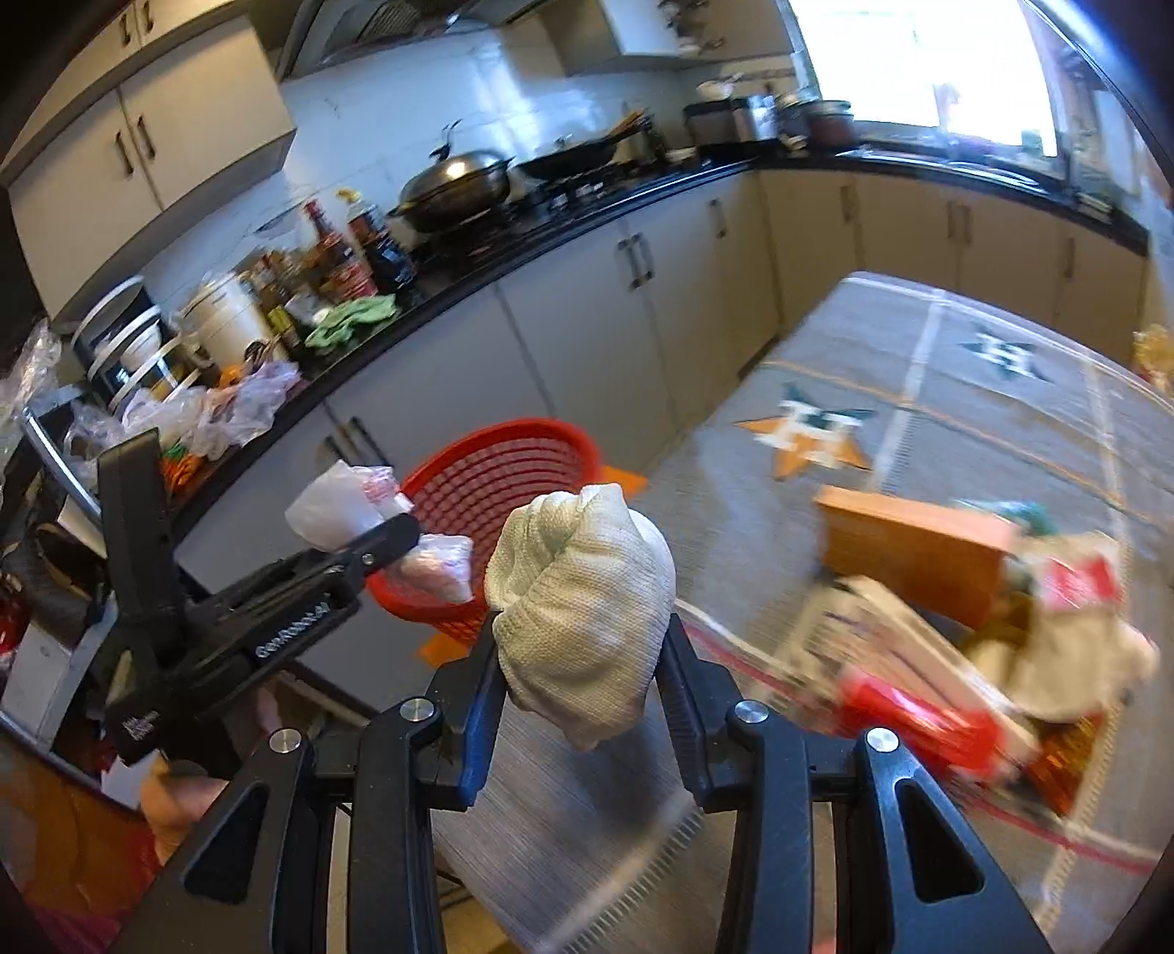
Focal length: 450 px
- Confirm or deny: the balled-up pale cloth at pixel (580, 577) is wider than 1.8 cm. Return a boolean.
- true
- How far do you reckon the orange box at pixel (939, 558) is from the balled-up pale cloth at pixel (580, 577)? Reply in plain English.
- I get 16.0 cm.
- Give the depth of the orange box relative to the camera. Reply in plain English.
- I'd say 14.4 cm.
- What's the range from the camera to the balled-up pale cloth at pixel (580, 577)? Reply in plain English.
- Roughly 9.3 cm.
